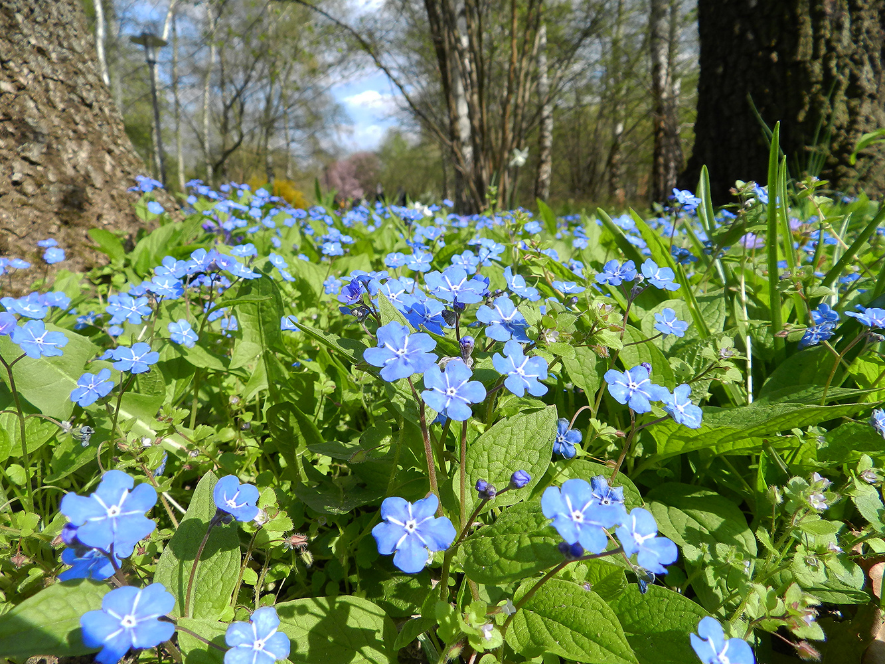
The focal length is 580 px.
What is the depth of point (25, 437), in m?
0.14
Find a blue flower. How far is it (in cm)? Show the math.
Pixel: (111, 512)
Edges: (71, 522), (156, 502)
Size in the image = √((156 − 71)² + (522 − 502)²) = 87 px
Physical size ≈ 1.2 cm
Distance = focal length × physical size ÷ size in the image = 580 × 1.2 ÷ 87 = 8.0 cm
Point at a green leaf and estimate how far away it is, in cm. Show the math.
Pixel: (210, 560)
Edges: (198, 616), (207, 473)
Size in the image = √((207 − 198)² + (616 − 473)²) = 143 px
Physical size ≈ 2.6 cm
Distance = focal length × physical size ÷ size in the image = 580 × 2.6 ÷ 143 = 10.5 cm
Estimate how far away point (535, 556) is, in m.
0.09
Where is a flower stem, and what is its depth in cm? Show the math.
Pixel: (425, 442)
Edges: (409, 376), (440, 507)
Size in the image = √((440 − 409)² + (507 − 376)²) = 135 px
Physical size ≈ 2.3 cm
Distance = focal length × physical size ÷ size in the image = 580 × 2.3 ÷ 135 = 9.9 cm
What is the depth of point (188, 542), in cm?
10.5
